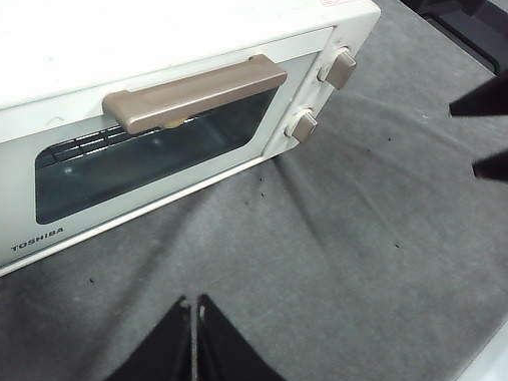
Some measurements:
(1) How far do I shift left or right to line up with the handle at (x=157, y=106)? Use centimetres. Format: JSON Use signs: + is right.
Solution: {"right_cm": -2.3}
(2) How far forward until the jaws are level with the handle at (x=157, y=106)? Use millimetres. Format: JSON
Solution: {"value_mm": 167}
